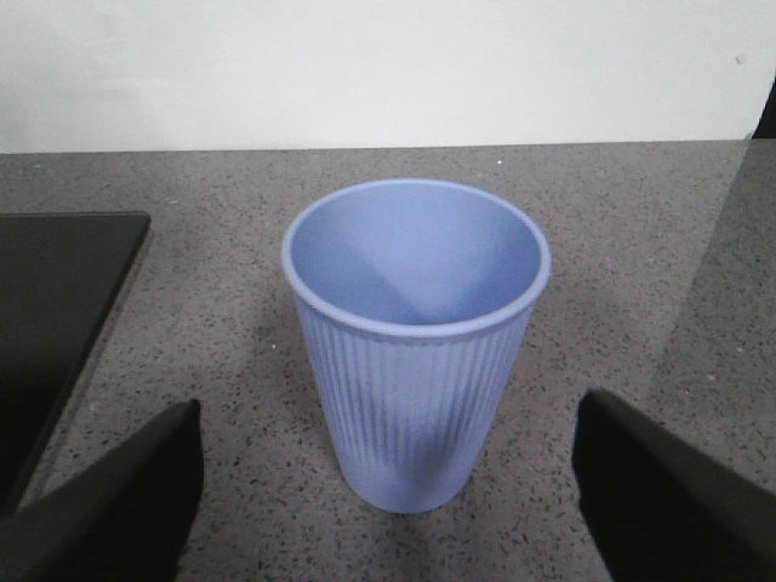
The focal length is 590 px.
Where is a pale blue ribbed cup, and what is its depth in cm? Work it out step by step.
Pixel: (418, 278)
Opposite edges: (338, 458), (446, 182)
Apparent span = sqrt((446 - 338)**2 + (458 - 182)**2) = 296 px
Real span ~ 11.2 cm
Depth = focal length * real span / apparent span = 590 * 11.2 / 296 = 22.3 cm
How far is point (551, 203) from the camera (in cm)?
41.4
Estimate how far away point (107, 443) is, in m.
0.254
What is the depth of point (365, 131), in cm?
46.6
